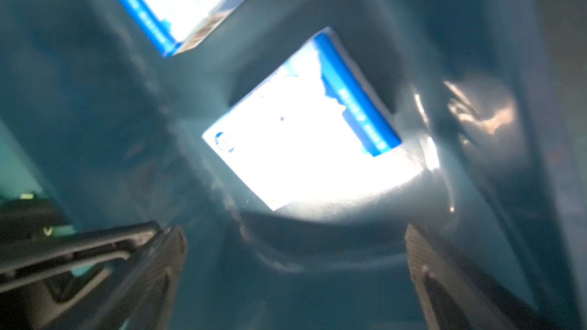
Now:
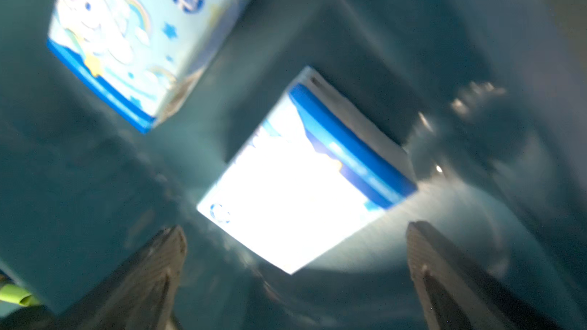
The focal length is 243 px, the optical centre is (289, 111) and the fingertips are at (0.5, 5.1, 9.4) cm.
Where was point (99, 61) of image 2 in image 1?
out of view
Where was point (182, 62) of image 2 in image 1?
out of view
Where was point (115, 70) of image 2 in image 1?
out of view
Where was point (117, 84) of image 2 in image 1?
[153, 4]
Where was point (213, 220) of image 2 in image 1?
[216, 148]
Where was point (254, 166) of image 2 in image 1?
[267, 101]
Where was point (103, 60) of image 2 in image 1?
out of view
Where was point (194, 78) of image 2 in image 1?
[222, 16]
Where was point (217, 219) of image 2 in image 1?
[220, 148]
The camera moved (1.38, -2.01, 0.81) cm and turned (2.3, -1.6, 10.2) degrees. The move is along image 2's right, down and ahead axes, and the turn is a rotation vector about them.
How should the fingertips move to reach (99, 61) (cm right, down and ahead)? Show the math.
In image 1: out of view, so can't triangulate
Estimated depth ≈ 10.0 cm
Right of the camera ≈ -7.8 cm
Down from the camera ≈ -1.9 cm
From the fingertips = (right, down, depth) - fingertips = (-7.8, -1.9, 10.0) - (0.5, 5.1, 9.4) = (-8.3, -7.0, 0.6) cm
Is that point where the fingertips would close? no
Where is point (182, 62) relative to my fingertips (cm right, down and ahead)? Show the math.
In image 1: out of view, so can't triangulate
Estimated depth ≈ 9.1 cm
Right of the camera = (x - centre x) * depth / focal length = (182 - 289) * 9.1 / 243 = -4.0 cm
Down from the camera = (y - centre y) * depth / focal length = (62 - 111) * 9.1 / 243 = -1.8 cm
From the fingertips = (right, down, depth) - fingertips = (-4.0, -1.8, 9.1) - (0.5, 5.1, 9.4) = (-4.5, -6.9, -0.3) cm
Is that point where the fingertips would close? no
